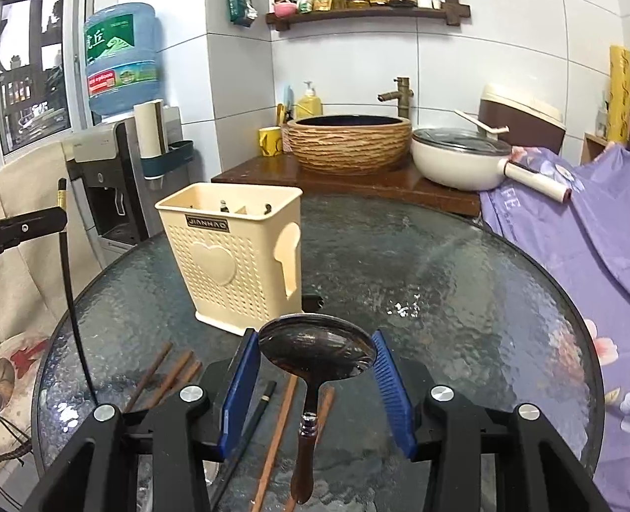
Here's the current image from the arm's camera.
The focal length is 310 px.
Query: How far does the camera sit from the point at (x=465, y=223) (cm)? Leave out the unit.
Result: 56.2
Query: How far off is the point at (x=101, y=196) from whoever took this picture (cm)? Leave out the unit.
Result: 89.8
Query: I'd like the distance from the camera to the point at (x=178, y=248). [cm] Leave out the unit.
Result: 30.4
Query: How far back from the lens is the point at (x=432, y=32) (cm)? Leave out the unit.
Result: 81.8
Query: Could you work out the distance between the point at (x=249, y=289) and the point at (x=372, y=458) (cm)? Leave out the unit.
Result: 19.1
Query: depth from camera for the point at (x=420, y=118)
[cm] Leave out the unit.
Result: 101.1
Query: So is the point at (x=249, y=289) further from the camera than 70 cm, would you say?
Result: No
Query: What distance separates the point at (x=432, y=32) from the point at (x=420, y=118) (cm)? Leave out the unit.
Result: 34.9
